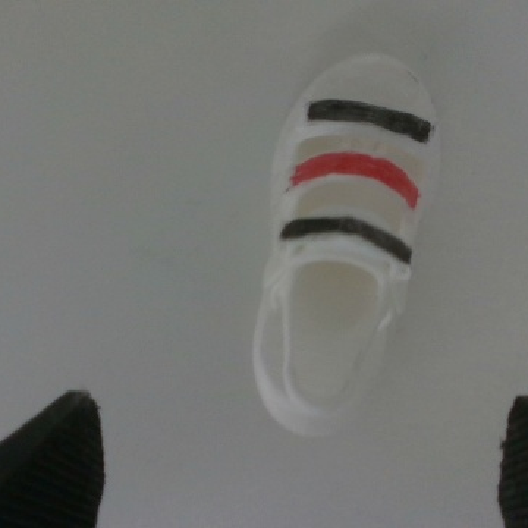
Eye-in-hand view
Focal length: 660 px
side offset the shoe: Right 1.6 cm.
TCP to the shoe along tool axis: 8.7 cm.
